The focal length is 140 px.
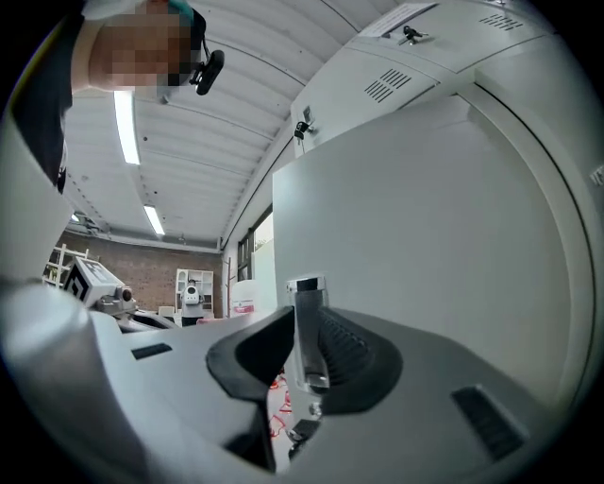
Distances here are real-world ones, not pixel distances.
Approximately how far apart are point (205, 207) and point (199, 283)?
2.229 meters

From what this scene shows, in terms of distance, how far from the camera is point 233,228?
3.357 meters

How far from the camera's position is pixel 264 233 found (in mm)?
2697

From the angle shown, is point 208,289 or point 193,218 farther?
point 208,289

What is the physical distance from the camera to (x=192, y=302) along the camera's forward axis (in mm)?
2382

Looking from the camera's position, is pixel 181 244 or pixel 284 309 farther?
pixel 181 244

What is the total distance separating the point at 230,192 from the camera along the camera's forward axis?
7.878ft

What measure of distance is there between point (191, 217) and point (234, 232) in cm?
111.3

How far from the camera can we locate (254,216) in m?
2.842

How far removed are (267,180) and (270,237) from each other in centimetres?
96.7

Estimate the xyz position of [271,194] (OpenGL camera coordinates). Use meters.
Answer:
(-0.540, 0.717, -2.233)

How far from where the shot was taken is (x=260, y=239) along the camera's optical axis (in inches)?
110.09

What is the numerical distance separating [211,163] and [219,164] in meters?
0.112

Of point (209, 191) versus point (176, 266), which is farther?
point (176, 266)

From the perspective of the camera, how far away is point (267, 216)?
2683mm

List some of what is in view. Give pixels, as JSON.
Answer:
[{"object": "small upright grey metal handle", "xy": [305, 325]}]

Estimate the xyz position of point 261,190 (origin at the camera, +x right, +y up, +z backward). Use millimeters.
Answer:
(-670, 752, -2132)

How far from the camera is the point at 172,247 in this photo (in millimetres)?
3116
